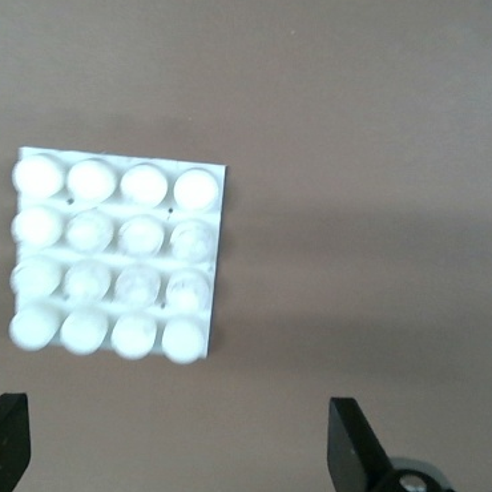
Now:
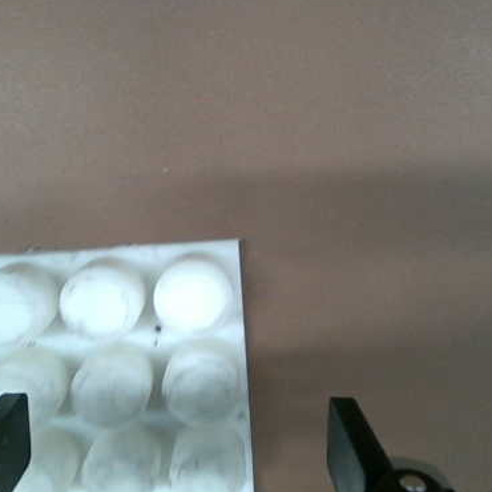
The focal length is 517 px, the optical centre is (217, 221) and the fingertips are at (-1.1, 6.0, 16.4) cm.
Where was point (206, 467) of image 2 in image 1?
[188, 288]
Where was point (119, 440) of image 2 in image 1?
[140, 266]
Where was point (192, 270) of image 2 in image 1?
[197, 174]
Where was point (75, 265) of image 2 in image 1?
[129, 164]
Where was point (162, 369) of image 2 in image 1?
[169, 234]
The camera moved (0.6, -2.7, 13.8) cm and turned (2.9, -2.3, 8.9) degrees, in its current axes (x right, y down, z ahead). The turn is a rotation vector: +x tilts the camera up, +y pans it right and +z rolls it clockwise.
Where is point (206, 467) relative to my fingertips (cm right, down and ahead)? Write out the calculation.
Match in image 1: (188, 288)
Lens distortion: small
With the camera's turn undone = (188, 288) rotated by (-2.9, 2.3, -8.9) degrees = (221, 317)
Disparity in y = 317 − 467 = -150 px
Pixels from centre = 317 − 221 = 96 px
Depth = (focal length × move down − pixels from centre × move ahead) / disparity = (517 × (-2.7) − 96 × 13.8) / (-150) = (-1395.9 − 1324.8) / (-150) = -2720.7 / (-150) = 18.1 cm
Right of the camera = (x − centre x) × depth / focal length = (206 − 217) × 18.1 / 517 = -0.4 cm
Down from the camera = (y − centre y) × depth / focal length = (467 − 221) × 18.1 / 517 = 8.6 cm
Offset = (right, down, depth) − fingertips = (-0.4, 8.6, 18.1) − (-1.1, 6.0, 16.4) = (0.7, 2.6, 1.7) cm
Is that point where the fingertips would close? no
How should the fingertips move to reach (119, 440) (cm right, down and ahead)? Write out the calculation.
Match in image 1: (140, 266)
Lens distortion: small
With the camera's turn undone = (140, 266) rotated by (-2.9, 2.3, -8.9) degrees = (171, 302)
Disparity in y = 302 − 440 = -138 px
Pixels from centre = 302 − 221 = 81 px
Depth = (focal length × move down − pixels from centre × move ahead) / disparity = (517 × (-2.7) − 81 × 13.8) / (-138) = (-1395.9 − 1117.8) / (-138) = -2513.7 / (-138) = 18.2 cm
Right of the camera = (x − centre x) × depth / focal length = (119 − 217) × 18.2 / 517 = -3.4 cm
Down from the camera = (y − centre y) × depth / focal length = (440 − 221) × 18.2 / 517 = 7.7 cm
Offset = (right, down, depth) − fingertips = (-3.4, 7.7, 18.2) − (-1.1, 6.0, 16.4) = (-2.3, 1.7, 1.8) cm
Is that point where the fingertips would close? no
